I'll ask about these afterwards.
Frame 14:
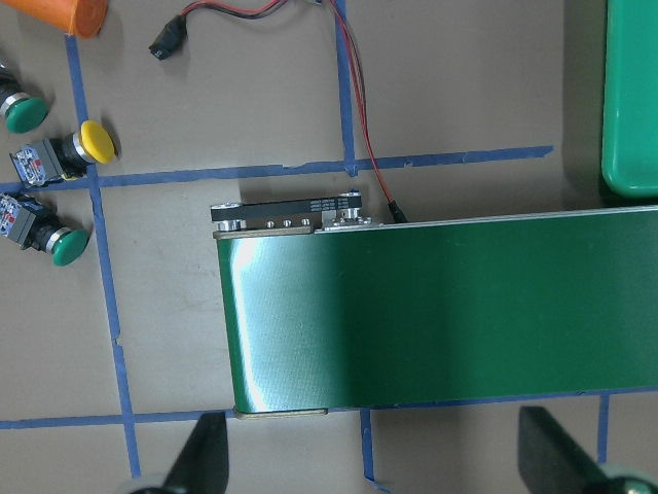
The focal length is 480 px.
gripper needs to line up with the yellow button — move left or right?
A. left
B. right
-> A.
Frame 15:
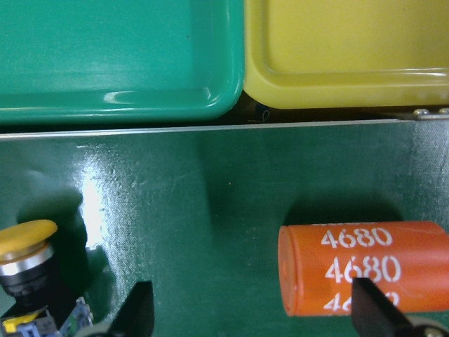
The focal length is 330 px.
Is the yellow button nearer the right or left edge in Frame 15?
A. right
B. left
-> B.
